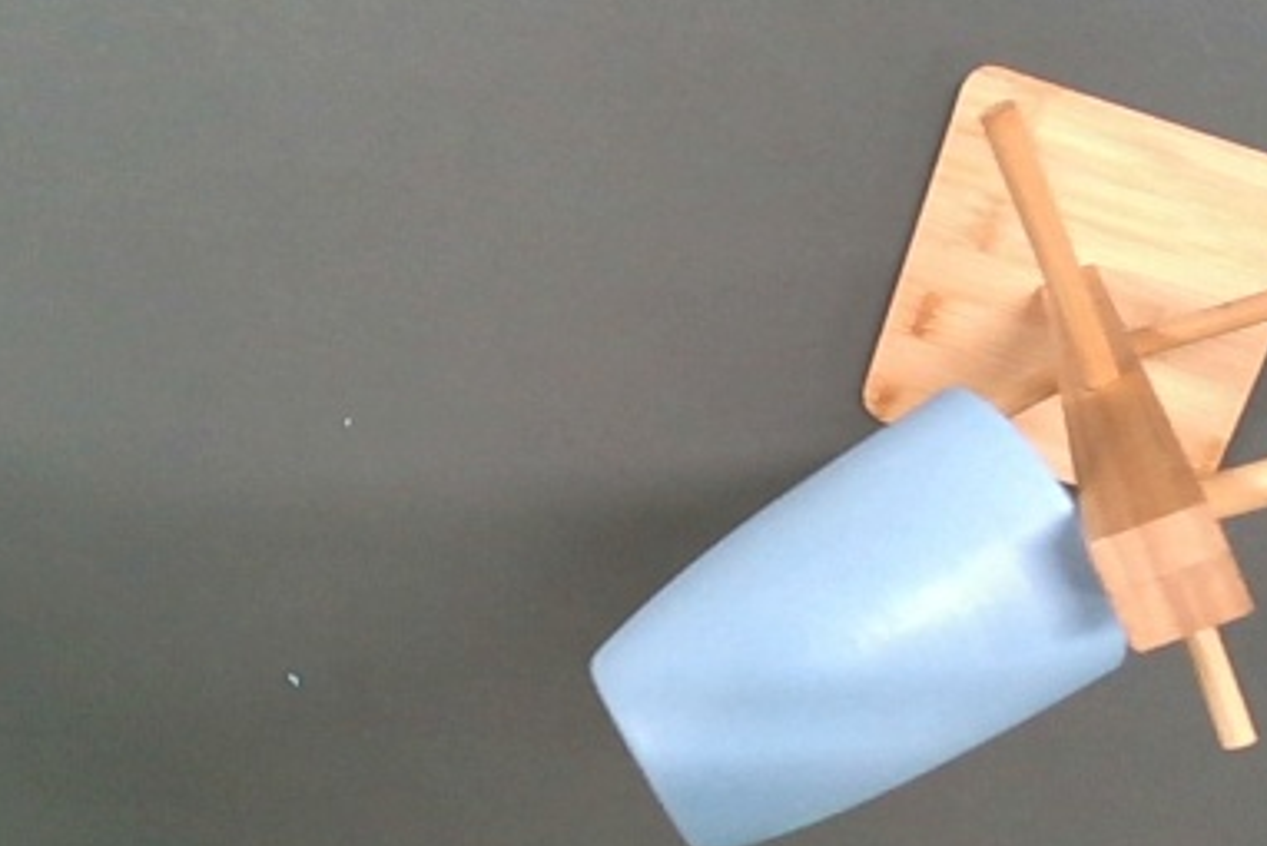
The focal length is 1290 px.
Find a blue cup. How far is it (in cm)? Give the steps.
Pixel: (910, 605)
Edges: (639, 758), (1071, 506)
Size in pixels = sqrt((1071 - 639)**2 + (758 - 506)**2) = 500 px
True size ~ 10.5 cm
Distance = focal length * true size / size in pixels = 1290 * 10.5 / 500 = 27.1 cm
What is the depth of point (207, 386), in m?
0.65
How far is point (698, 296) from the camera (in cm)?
59.2
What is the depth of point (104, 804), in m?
0.73
